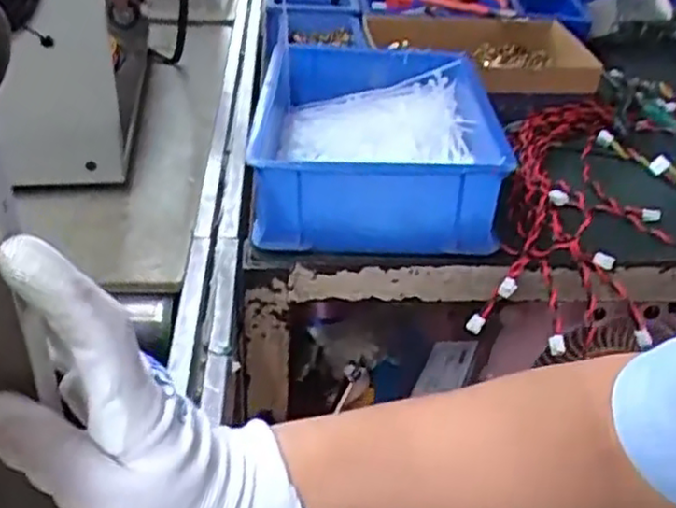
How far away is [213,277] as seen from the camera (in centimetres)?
58.0

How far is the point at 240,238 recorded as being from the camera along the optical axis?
0.591 metres

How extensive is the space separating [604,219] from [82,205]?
0.483m

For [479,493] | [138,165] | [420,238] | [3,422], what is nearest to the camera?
[3,422]

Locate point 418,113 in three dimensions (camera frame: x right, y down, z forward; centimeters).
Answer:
(8.0, -14.0, 70.8)

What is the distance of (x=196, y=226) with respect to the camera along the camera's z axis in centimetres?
63.1

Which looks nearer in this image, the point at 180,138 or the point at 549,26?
the point at 180,138

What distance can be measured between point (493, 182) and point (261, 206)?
18.0cm

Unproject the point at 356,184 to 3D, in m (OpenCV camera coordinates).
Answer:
(0.014, -0.052, 0.534)

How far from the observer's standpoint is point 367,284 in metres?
0.587

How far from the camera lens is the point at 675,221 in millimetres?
680

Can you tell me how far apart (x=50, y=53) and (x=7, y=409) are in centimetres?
41.6

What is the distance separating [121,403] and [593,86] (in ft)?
2.656

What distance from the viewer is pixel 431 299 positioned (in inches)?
23.75

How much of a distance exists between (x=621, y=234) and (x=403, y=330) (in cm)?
37.1

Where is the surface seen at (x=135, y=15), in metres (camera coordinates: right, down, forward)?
(-0.288, -0.340, 1.013)

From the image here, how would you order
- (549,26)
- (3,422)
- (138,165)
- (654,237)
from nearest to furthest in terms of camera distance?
(3,422), (654,237), (138,165), (549,26)

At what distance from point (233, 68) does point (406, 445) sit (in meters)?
0.778

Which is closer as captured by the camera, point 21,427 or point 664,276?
point 21,427

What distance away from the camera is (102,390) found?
0.263 metres

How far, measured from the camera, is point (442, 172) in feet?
1.723

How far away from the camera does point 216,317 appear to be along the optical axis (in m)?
0.527

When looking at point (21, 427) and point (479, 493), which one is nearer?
point (21, 427)
